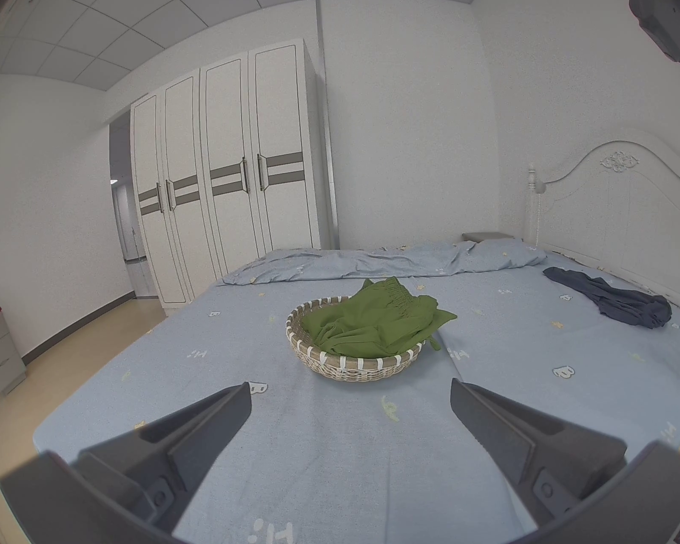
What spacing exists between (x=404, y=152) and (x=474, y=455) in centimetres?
199.1

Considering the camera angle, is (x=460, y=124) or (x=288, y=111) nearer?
(x=288, y=111)

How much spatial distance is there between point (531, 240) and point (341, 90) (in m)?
1.930

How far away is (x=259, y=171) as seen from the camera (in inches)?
52.97

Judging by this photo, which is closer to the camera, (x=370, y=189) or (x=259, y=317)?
(x=259, y=317)

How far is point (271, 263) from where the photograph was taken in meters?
1.112

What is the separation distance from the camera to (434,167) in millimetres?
1712

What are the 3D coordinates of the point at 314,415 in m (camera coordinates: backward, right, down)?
(-0.311, -0.043, 0.226)

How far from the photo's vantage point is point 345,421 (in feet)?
0.967

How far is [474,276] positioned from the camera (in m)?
0.824

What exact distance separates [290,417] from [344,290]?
0.547 meters

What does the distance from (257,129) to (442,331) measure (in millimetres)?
1548

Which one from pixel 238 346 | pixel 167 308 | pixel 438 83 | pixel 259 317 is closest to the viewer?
pixel 238 346

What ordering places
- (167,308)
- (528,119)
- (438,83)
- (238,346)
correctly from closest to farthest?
(238,346)
(528,119)
(438,83)
(167,308)

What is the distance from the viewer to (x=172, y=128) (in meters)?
1.262

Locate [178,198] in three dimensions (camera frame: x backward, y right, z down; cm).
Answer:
(-142.9, -123.1, -55.8)

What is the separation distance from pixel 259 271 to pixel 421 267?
0.752m

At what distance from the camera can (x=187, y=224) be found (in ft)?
4.866

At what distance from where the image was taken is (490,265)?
869mm

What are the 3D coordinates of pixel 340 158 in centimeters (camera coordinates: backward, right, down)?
(-175.2, -0.7, -96.1)

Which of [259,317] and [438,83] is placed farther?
[438,83]

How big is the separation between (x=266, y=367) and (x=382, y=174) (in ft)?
5.791

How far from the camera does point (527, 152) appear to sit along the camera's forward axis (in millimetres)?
1201
